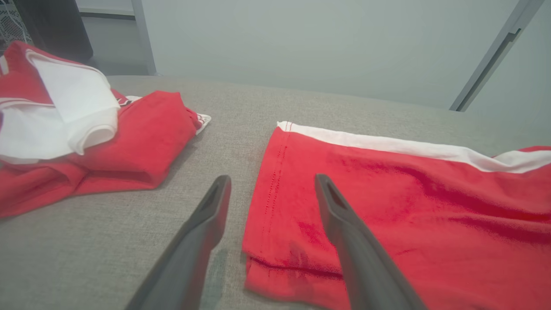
Measured from the camera, pixel (x=194, y=44) is 56.8 centimetres away.
The distance separating pixel (x=383, y=33) and pixel (x=90, y=122) is roughly 62.1 centimetres.
The distance from the camera to pixel (x=383, y=33) comes out to 53.1 centimetres.
For pixel (x=378, y=223) versus pixel (x=218, y=167), closer to the camera is pixel (x=378, y=223).
Pixel (x=466, y=65) and pixel (x=298, y=278) are 74.2 centimetres apart.
Depth-wise, of pixel (x=90, y=122) and pixel (x=298, y=278), the nearer is pixel (x=298, y=278).
The distance from the camera to pixel (x=466, y=65) is 56.7 centimetres.
